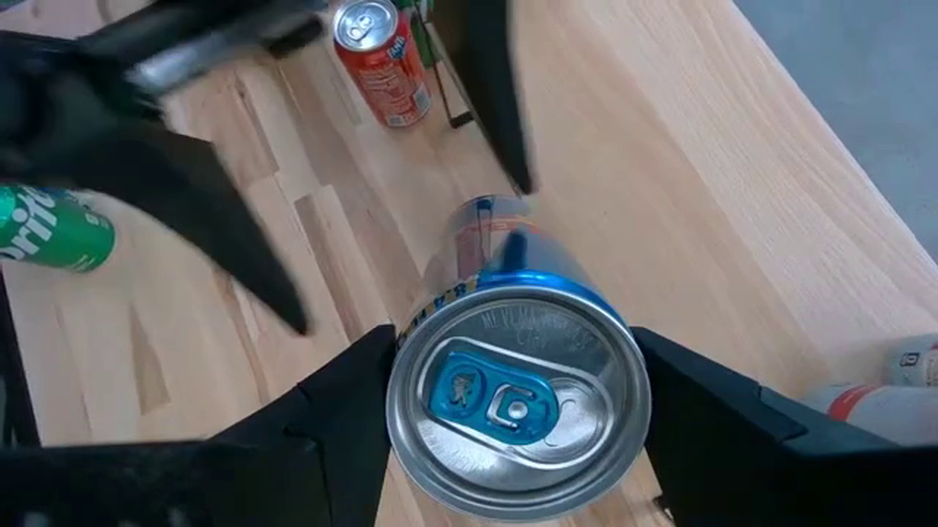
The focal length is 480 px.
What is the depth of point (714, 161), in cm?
30.3
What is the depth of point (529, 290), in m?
0.09
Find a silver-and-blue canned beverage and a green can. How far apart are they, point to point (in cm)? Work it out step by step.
Silver-and-blue canned beverage: at (519, 395), depth ≈ 8.7 cm
Green can: at (56, 234), depth ≈ 43.2 cm
Gap in the image plane ≈ 39.9 cm
Depth gap = 43.2 - 8.7 = 34.5 cm
Total distance = sqrt(gap in the image plane^2 + depth gap^2) = sqrt(39.9^2 + 34.5^2) = 52.7 cm
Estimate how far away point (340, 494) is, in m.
0.07
